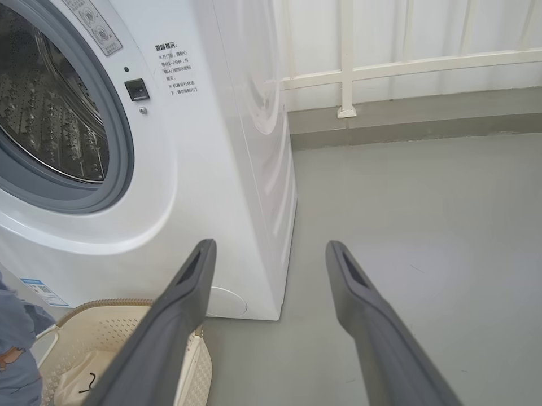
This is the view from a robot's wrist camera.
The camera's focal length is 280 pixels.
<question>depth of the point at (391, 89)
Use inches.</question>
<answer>41.8 in</answer>
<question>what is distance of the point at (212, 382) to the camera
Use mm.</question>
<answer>473 mm</answer>
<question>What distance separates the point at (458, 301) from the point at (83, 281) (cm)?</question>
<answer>71.2 cm</answer>
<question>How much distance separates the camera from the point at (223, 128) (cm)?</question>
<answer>28.9 cm</answer>
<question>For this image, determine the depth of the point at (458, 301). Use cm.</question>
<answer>50.1 cm</answer>
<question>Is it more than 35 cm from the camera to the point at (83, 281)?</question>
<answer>yes</answer>
